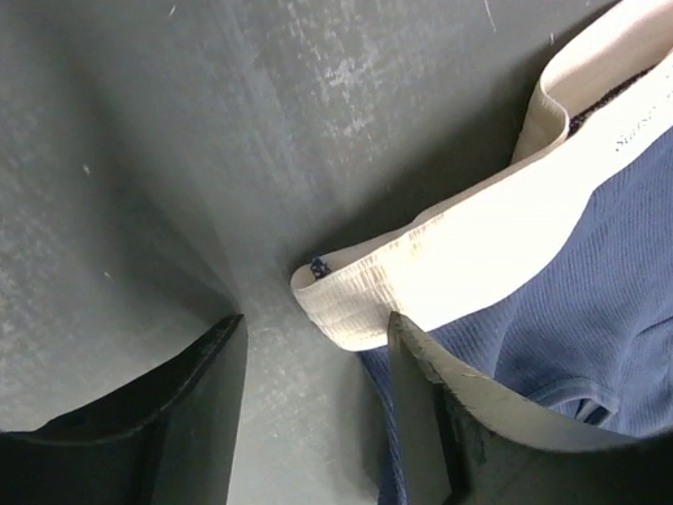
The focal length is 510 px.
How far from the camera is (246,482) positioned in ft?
0.604

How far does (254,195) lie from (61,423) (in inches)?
2.99

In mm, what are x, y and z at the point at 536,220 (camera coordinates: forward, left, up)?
(142, -55, 9)

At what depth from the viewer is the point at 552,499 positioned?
50 mm

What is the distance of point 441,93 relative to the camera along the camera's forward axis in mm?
143

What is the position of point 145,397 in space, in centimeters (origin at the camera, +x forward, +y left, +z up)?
(8.5, 3.3, -2.5)

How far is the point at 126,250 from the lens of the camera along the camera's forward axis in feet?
0.408

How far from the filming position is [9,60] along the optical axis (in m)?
0.096

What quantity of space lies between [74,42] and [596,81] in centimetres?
14.2

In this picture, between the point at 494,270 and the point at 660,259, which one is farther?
the point at 660,259

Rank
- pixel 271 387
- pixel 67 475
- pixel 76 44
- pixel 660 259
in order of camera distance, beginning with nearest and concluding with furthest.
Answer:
pixel 67 475 → pixel 76 44 → pixel 271 387 → pixel 660 259

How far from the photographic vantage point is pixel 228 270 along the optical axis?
13.9cm

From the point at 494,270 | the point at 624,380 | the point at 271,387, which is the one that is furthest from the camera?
the point at 624,380

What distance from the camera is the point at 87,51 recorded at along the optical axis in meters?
0.101

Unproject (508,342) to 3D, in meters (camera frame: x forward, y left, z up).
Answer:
(0.203, -0.068, -0.036)

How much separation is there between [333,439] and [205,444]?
10.8 centimetres

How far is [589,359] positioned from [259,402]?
142 millimetres

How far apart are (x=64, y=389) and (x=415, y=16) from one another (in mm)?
135

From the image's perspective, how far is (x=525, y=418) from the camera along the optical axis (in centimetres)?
7.6

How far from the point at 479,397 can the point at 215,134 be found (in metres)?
0.082

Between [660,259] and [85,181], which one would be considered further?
[660,259]

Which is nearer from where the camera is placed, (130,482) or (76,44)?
(130,482)

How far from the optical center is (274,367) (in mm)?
164
